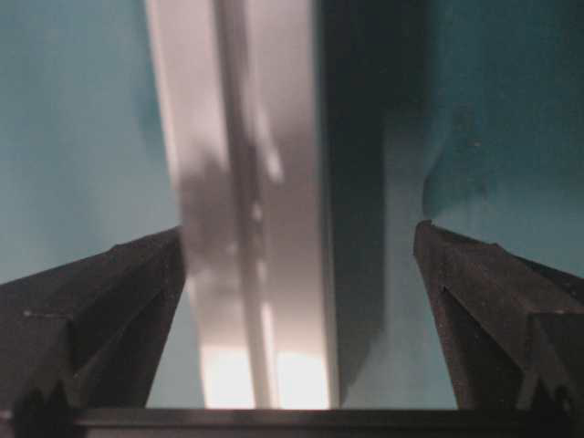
Which is at a greater distance from the camera, pixel (199, 307) or pixel (356, 341)?
Answer: pixel (356, 341)
Estimate how far from the lens pixel (468, 45) is. Spell it out.
Answer: fifteen centimetres
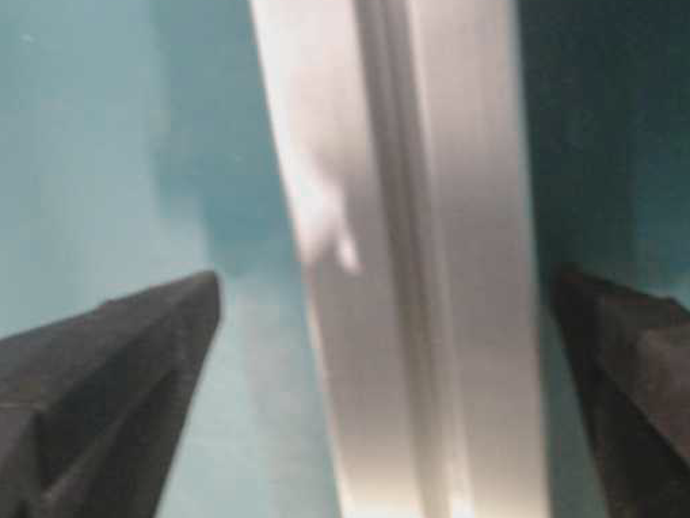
Estimate how far from the lens pixel (15, 265) is. Spell it out.
Answer: seventeen centimetres
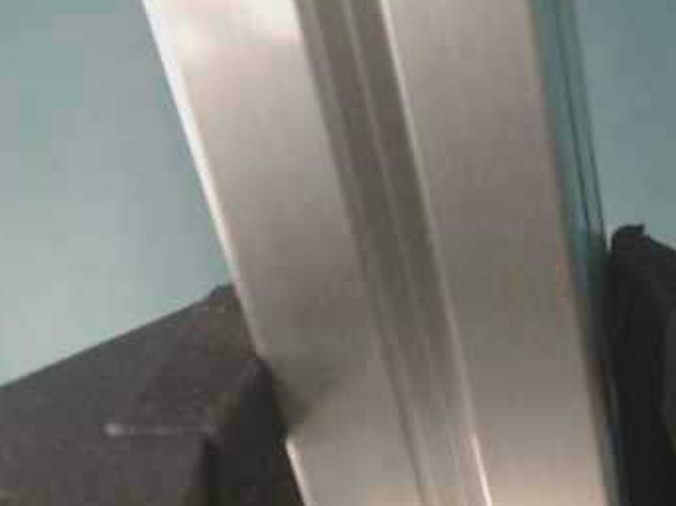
Estimate how far from the lens pixel (170, 150) is. Spell it out.
Answer: thirty-two centimetres
